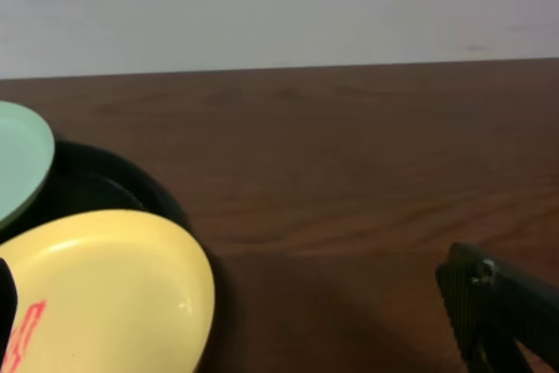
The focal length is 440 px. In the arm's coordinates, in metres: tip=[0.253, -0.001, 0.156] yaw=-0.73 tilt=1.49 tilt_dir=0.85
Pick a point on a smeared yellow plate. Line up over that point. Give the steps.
Smeared yellow plate: pixel (109, 267)
Going straight down, the gripper lands: below the image
Error right in the image: about -0.078 m
Error up in the image: about 0.145 m
Image right, in the arm's axes = (cos(yaw), sin(yaw)) = (cos(-0.73), sin(-0.73)) = (0.745, -0.667)
Image up, in the arm's axes = (-sin(yaw), cos(yaw)) = (0.667, 0.745)
Move = error right * image right + error up * image up = -0.078 * (0.745, -0.667) + 0.145 * (0.667, 0.745) = (0.039, 0.160) m
New position = tip + move = (0.253, -0.001) + (0.039, 0.160) = (0.292, 0.159) m
Distance to move = sqrt(0.039^2 + 0.160^2) = 0.165 m
Lined up already (within 0.02 m)? 0.165 >= 0.02, so no
